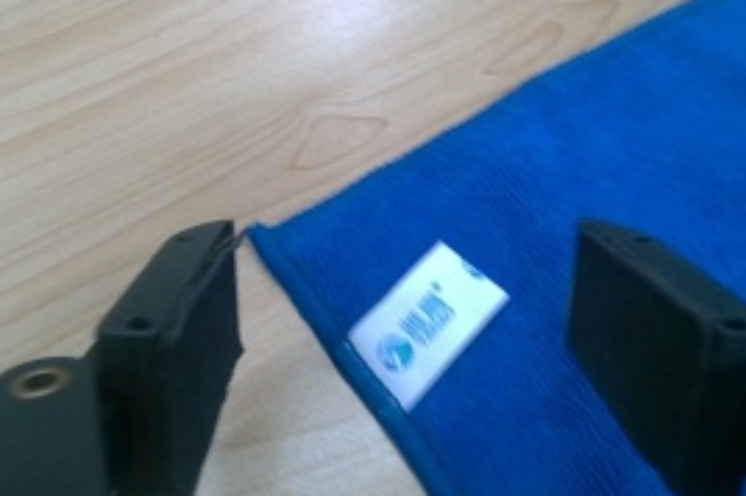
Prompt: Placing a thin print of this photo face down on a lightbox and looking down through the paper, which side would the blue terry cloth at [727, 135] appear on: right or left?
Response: left

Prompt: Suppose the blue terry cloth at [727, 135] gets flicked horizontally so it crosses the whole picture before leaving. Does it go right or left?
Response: left

